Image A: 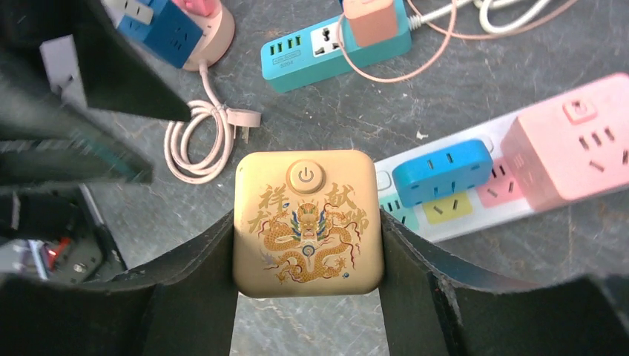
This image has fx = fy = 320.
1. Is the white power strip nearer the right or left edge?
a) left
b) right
b)
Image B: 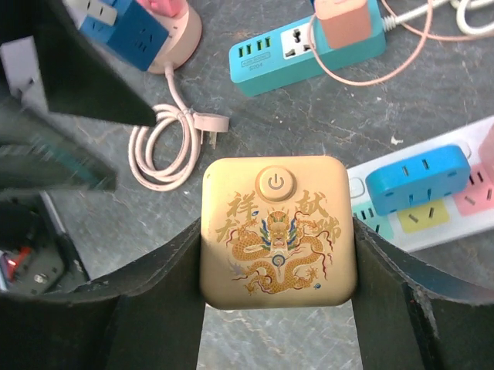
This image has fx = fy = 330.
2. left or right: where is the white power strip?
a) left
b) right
b)
